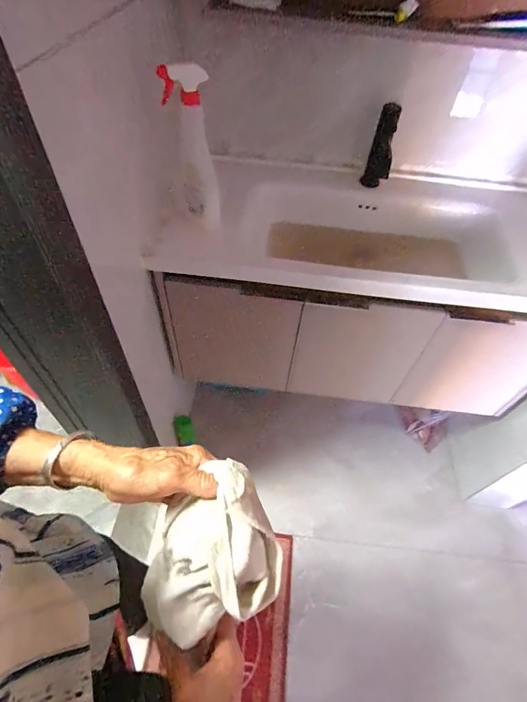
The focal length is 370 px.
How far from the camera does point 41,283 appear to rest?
1.907ft

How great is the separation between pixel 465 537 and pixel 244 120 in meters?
1.496

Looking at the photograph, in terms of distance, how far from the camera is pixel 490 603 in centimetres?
121.5

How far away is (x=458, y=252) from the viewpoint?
0.941 metres

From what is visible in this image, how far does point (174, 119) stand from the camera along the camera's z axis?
70.9cm

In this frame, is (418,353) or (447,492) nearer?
(418,353)

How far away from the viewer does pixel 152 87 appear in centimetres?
64.1

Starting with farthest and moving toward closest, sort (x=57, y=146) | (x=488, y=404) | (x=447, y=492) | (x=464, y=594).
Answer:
(x=447, y=492), (x=464, y=594), (x=488, y=404), (x=57, y=146)

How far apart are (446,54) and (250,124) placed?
460mm

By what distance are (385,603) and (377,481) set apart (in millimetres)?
382

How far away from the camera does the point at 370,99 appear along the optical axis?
2.935 ft

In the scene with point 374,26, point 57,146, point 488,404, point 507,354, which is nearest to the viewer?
point 57,146

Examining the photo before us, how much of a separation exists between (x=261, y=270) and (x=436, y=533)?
44.26 inches

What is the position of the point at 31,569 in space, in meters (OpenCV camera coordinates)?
(-0.177, 0.167, 0.284)

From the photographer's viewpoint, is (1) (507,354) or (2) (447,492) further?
(2) (447,492)

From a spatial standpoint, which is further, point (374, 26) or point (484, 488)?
point (484, 488)

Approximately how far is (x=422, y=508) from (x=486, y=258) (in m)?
0.895

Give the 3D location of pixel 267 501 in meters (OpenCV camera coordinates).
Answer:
(0.015, 0.527, 1.305)

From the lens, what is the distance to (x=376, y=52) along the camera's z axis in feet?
2.670

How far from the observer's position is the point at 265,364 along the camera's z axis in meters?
0.997

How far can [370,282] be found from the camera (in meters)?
0.766

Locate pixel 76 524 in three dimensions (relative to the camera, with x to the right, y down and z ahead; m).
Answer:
(-0.204, 0.189, 0.406)

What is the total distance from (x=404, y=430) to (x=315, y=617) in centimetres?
73.7
